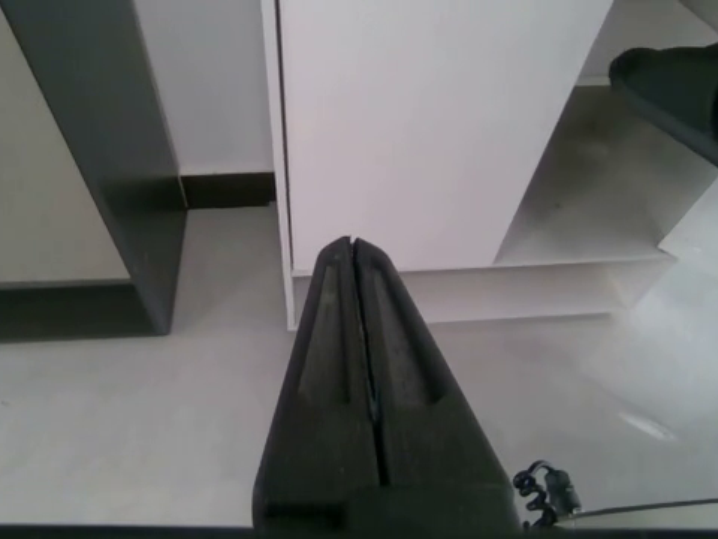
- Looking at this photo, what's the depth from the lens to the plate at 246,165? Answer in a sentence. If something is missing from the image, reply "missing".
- missing
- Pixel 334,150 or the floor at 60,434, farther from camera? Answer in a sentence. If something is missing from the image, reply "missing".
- Between pixel 334,150 and the floor at 60,434, the more distant from the lens is the floor at 60,434.
